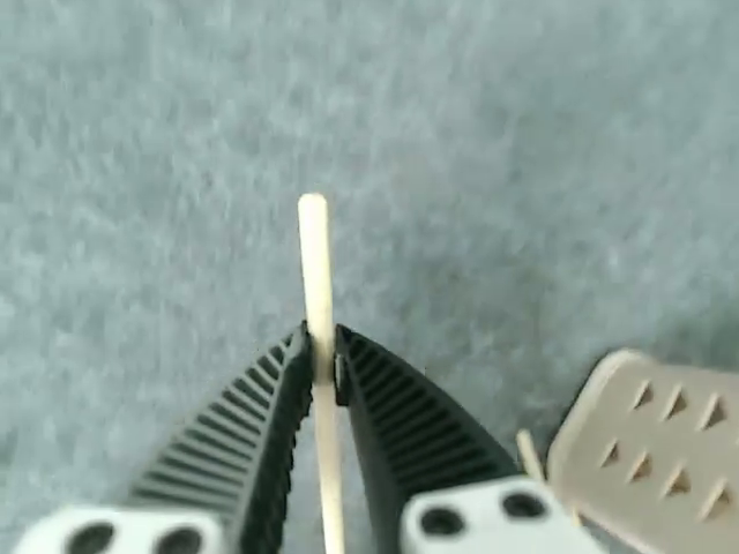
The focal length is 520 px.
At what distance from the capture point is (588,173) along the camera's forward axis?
213mm

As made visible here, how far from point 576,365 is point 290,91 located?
15.8 cm

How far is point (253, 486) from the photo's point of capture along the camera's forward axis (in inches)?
3.28

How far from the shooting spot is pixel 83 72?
190 millimetres

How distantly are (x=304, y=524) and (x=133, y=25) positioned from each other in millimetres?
197

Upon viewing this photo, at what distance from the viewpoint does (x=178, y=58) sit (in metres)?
0.193

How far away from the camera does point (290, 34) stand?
0.648 ft

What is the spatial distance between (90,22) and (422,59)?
0.404ft

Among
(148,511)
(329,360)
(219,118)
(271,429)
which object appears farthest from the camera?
(219,118)

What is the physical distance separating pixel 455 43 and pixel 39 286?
0.181 meters

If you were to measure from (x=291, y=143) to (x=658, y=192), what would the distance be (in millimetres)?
151

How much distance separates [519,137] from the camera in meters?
0.210

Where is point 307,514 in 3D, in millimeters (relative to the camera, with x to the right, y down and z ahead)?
(-23, 89, 201)

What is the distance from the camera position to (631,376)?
0.648ft

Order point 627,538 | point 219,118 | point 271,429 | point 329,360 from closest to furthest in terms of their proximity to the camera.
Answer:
1. point 271,429
2. point 329,360
3. point 627,538
4. point 219,118

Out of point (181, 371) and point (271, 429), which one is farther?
point (181, 371)

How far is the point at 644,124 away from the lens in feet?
0.705

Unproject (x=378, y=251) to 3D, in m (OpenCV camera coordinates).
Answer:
(0.004, -0.012, 0.203)

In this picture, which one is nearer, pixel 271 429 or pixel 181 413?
pixel 271 429

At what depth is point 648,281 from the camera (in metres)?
0.217

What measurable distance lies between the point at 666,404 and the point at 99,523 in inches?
6.74

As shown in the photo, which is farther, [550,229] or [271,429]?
[550,229]

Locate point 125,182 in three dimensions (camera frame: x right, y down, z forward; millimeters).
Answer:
(-89, -36, 192)
